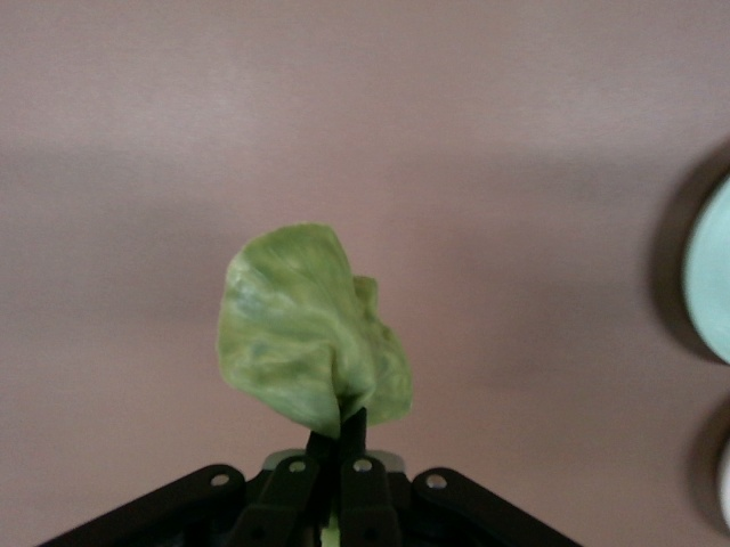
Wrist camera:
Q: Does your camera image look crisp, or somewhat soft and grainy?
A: Somewhat soft and grainy.
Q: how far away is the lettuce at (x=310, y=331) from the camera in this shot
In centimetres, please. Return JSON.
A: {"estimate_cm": 14.8}
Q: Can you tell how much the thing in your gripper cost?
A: No, a photo can't show its price.
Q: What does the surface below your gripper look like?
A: A plain, pinkish-brown, smooth surface.
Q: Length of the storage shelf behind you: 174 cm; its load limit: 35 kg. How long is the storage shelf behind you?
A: The storage shelf behind me is 174 cm long.
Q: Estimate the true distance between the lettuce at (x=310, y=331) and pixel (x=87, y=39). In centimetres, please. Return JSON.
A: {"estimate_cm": 29.5}
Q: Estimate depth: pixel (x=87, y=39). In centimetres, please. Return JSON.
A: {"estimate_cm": 30.1}
